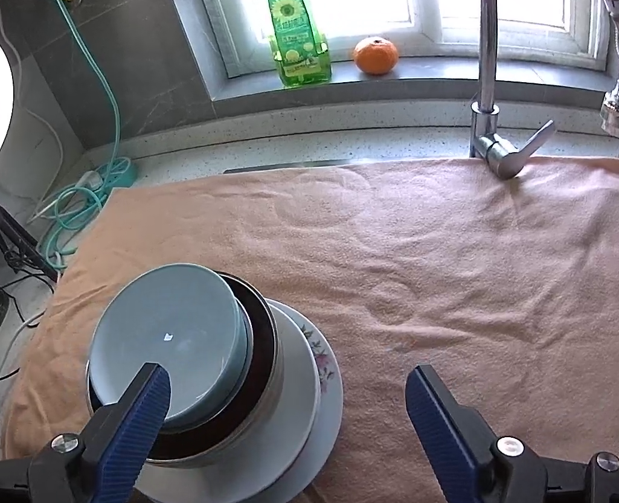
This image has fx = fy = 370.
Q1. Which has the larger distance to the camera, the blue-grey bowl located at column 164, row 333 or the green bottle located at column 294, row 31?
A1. green bottle

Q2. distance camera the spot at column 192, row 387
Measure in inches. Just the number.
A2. 7.4

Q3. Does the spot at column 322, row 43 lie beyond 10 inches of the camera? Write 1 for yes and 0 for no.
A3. 1

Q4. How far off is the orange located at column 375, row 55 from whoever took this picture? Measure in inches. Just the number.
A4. 21.2

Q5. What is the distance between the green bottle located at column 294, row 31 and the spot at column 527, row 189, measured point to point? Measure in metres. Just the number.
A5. 0.405

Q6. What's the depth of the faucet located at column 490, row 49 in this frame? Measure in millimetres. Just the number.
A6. 350

